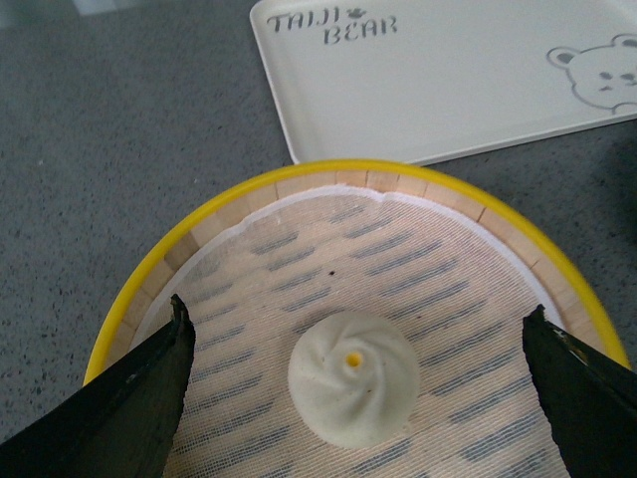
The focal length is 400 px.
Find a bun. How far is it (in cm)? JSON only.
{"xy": [353, 376], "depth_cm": 15.8}
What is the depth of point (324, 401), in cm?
15.8
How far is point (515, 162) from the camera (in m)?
0.298
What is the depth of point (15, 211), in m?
0.295
